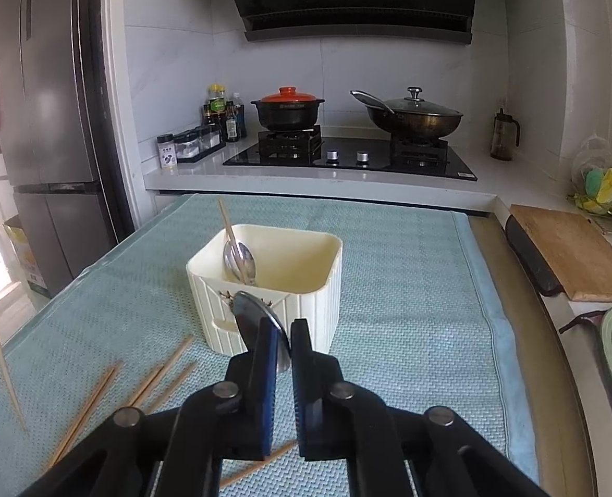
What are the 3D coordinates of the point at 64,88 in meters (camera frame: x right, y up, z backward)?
(-0.811, 0.547, -0.757)

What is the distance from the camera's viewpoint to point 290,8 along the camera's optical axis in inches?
36.96

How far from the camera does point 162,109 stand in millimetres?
956

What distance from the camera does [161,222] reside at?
744mm

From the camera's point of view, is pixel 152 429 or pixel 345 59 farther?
pixel 345 59

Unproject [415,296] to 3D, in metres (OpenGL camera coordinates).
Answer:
(0.175, -0.077, -0.487)

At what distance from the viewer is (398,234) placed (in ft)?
2.161

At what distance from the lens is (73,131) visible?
32.82 inches

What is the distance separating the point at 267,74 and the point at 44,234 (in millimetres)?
1300

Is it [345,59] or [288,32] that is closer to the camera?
[288,32]

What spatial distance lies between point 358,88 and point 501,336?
3.627 ft

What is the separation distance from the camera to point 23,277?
5.269ft

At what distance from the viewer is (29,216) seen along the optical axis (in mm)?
1160

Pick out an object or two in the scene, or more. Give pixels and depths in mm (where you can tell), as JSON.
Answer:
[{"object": "spoon", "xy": [258, 313]}, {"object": "cream bin", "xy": [282, 276], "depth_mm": 440}, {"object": "teal mat", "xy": [391, 323], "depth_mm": 429}]

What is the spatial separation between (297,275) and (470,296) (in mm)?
292

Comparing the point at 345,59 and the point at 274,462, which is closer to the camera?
the point at 274,462

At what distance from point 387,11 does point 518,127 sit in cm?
63.0

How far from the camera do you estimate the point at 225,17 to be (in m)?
1.115
